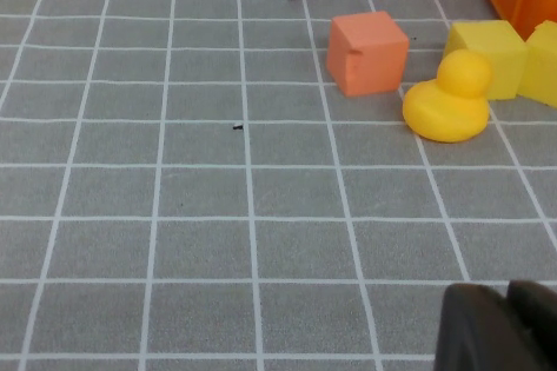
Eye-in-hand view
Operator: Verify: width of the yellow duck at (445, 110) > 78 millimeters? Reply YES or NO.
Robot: NO
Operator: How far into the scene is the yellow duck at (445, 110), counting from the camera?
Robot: 403 millimeters
